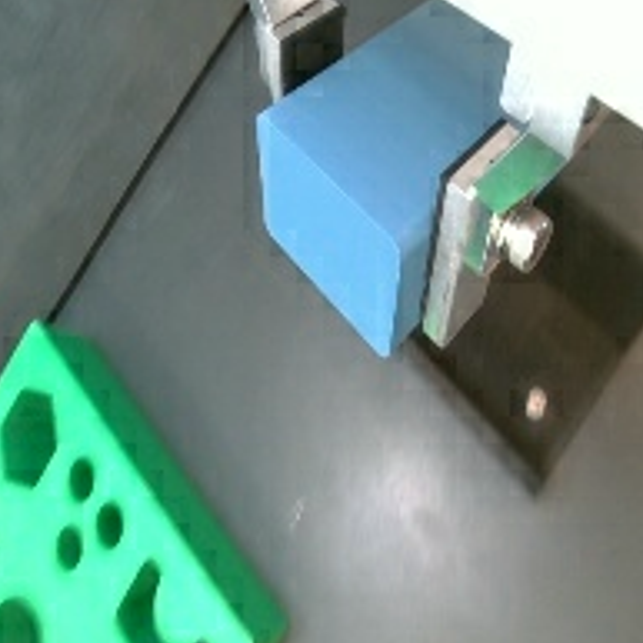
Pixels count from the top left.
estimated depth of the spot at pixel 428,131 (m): 0.135
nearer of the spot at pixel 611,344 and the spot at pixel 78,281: spot at pixel 611,344
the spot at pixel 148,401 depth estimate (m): 0.383
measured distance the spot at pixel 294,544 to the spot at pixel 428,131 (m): 0.244
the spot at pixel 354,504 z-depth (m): 0.319
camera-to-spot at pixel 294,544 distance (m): 0.327
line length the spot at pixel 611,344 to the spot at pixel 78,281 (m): 0.384
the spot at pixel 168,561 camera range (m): 0.300
